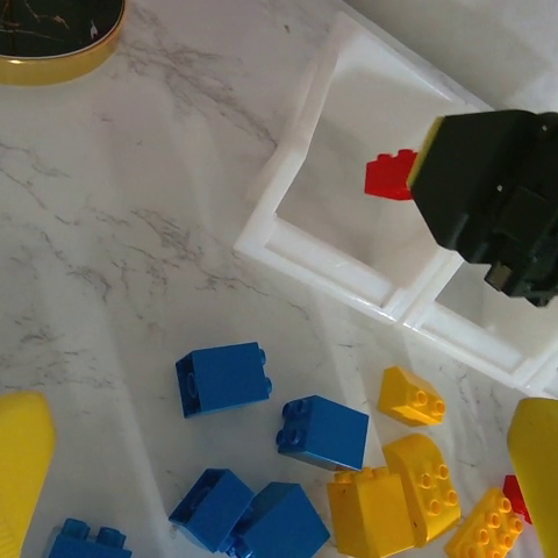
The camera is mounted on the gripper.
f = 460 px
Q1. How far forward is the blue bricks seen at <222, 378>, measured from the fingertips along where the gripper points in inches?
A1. approximately 4.3 inches

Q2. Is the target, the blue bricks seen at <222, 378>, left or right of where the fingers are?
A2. left

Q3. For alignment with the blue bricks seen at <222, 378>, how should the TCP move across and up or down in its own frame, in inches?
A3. 1.2 inches left / 3.5 inches down

